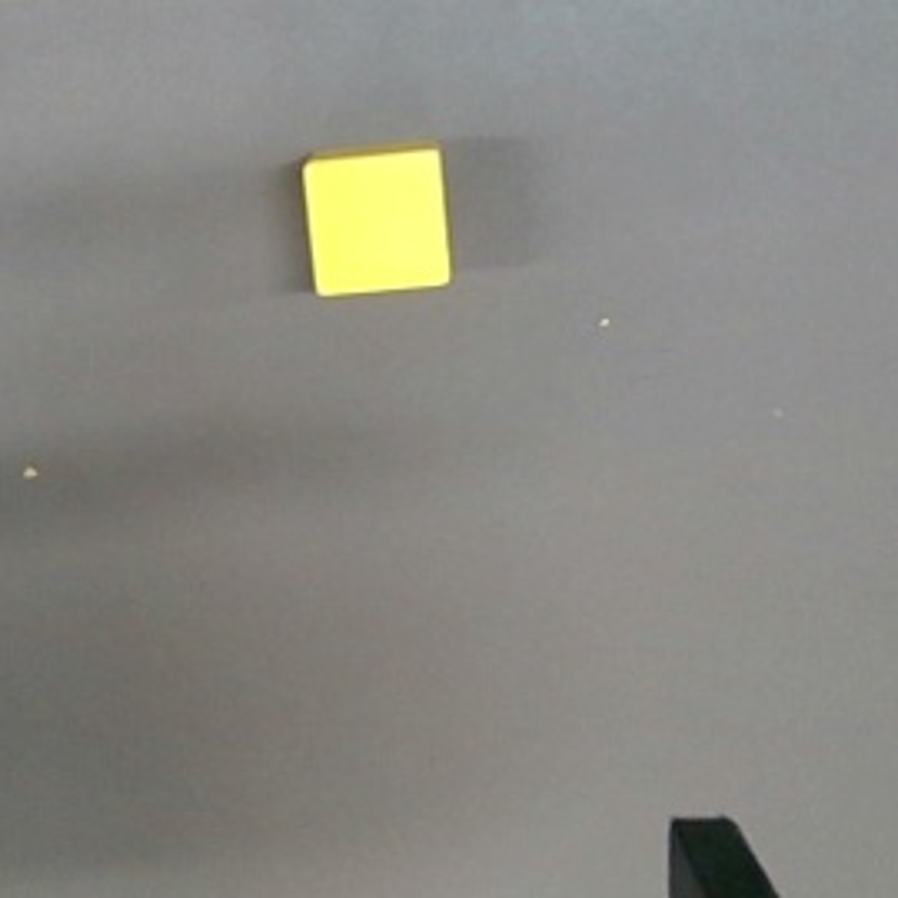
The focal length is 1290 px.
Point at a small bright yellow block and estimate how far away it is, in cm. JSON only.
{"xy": [380, 231], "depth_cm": 46.6}
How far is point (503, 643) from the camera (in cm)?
56.0
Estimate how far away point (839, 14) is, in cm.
49.0
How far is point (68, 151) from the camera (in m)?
0.509
